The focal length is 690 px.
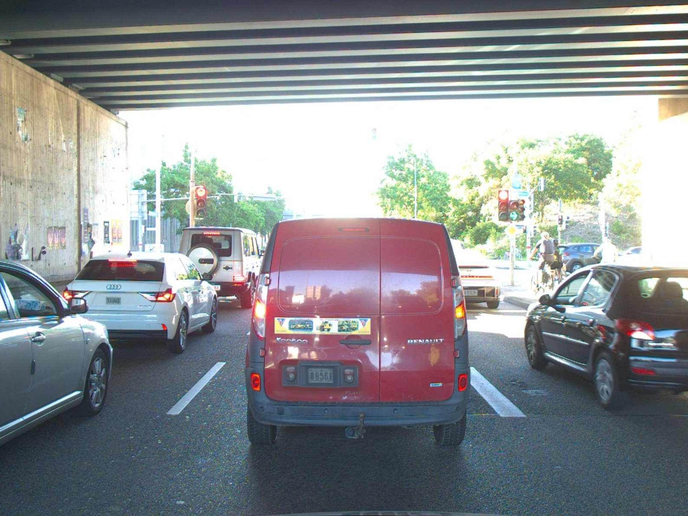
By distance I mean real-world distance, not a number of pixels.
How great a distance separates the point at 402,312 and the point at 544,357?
468cm

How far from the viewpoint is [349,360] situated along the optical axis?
5.06 m

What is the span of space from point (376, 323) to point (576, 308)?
3.95 metres

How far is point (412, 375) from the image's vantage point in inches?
199

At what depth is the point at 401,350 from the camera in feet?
16.6

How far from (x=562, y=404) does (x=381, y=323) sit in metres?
2.97

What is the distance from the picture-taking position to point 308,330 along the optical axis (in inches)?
200

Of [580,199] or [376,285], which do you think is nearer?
[376,285]

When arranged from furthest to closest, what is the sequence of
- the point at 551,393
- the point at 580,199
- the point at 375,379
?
1. the point at 580,199
2. the point at 551,393
3. the point at 375,379

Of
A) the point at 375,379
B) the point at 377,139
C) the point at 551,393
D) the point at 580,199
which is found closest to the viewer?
the point at 375,379

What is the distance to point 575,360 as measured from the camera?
8379 millimetres

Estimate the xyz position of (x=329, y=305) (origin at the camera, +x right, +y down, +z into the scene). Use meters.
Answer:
(-0.11, 0.33, 5.04)

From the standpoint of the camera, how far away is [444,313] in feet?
16.7

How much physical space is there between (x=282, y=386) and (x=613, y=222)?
67.9 metres

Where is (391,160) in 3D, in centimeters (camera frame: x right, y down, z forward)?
(504, -980, 7280)

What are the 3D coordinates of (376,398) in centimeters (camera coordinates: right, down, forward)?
(23, 97, 503)

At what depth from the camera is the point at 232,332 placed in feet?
42.6

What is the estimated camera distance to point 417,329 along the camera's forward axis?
5080 mm

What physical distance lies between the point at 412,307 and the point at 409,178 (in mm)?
66533

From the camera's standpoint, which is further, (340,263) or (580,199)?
(580,199)

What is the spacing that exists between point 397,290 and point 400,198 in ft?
227

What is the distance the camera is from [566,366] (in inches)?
339

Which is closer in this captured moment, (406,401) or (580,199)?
(406,401)
